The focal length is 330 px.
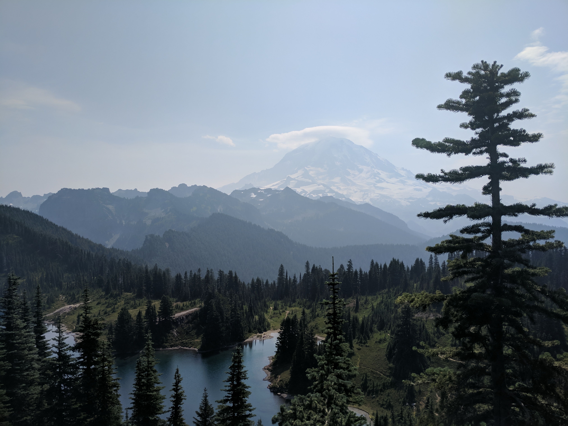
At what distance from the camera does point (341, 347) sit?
2339cm

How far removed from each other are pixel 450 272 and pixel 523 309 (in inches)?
174

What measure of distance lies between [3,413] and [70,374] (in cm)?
792

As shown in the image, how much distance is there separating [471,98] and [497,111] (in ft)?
5.37

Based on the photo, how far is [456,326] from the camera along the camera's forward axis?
17.8 m

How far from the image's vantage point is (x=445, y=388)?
56.4ft

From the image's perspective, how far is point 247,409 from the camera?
3531 centimetres

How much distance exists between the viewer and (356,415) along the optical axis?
20.4 m

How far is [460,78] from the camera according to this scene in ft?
64.5

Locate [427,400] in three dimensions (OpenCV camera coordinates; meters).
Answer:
(7.57, 9.91, 17.23)

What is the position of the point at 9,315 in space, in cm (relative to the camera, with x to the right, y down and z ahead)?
(-3817, 1430, 4544)

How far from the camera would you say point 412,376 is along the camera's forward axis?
17.7m

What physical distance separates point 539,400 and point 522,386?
764 mm

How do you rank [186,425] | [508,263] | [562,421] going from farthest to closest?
[186,425] > [508,263] > [562,421]

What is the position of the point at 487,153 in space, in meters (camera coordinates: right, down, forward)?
(12.25, -3.61, 19.67)

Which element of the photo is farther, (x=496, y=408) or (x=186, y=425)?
(x=186, y=425)

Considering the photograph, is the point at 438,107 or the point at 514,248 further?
the point at 438,107

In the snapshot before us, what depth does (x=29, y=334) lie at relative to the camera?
147 feet

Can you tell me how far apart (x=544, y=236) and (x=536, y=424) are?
359 inches

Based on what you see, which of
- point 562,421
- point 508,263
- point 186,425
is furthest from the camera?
point 186,425

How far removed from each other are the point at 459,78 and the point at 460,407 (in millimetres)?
18459

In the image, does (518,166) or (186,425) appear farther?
(186,425)

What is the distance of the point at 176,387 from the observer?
3925 cm
